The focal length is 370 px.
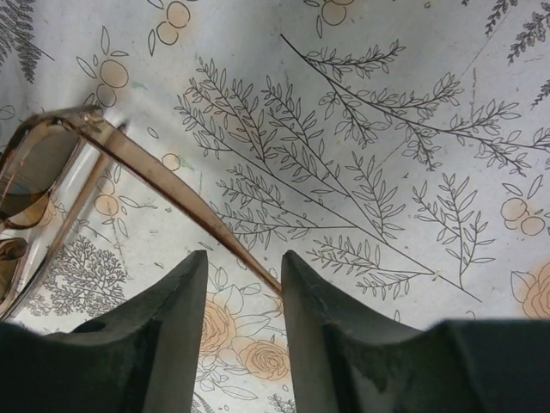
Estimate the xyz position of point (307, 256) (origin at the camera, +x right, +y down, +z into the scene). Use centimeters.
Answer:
(1.4, 2.3, 17.0)

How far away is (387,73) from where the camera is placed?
13.9 centimetres

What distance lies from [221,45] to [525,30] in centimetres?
10.4

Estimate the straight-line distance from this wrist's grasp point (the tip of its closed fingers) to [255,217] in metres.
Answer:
0.024

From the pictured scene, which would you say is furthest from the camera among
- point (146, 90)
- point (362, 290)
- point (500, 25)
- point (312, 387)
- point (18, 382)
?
point (362, 290)

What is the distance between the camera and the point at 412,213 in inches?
6.20

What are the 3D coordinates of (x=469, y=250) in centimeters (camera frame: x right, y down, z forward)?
(8.0, 1.8, 16.0)

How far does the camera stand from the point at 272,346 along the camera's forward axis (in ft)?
0.630

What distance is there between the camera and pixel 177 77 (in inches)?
5.83

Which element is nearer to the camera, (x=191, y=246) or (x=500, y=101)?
(x=500, y=101)

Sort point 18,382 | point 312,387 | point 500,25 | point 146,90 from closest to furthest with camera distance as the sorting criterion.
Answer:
point 18,382
point 312,387
point 500,25
point 146,90

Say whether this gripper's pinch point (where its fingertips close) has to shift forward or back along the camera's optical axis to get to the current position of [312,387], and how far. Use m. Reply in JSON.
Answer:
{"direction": "back", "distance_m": 0.067}

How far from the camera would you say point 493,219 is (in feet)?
0.506

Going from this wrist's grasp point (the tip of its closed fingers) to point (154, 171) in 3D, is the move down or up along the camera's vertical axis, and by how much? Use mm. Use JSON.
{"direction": "up", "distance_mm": 35}

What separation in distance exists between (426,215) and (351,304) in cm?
8.2

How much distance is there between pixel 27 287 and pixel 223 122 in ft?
0.490

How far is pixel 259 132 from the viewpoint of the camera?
0.500 ft

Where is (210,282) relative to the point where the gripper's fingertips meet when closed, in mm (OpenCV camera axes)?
(-19, 18, 34)

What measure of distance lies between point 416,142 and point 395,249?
46 millimetres

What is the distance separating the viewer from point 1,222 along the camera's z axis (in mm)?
152

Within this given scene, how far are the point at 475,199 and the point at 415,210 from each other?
0.074 feet

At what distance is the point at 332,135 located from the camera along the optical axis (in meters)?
0.150

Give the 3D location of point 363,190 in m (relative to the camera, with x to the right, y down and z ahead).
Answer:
(0.036, -0.006, 0.156)

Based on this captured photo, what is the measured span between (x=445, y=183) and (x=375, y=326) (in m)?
0.096

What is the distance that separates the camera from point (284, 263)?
136mm

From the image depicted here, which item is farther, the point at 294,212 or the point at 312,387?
the point at 294,212
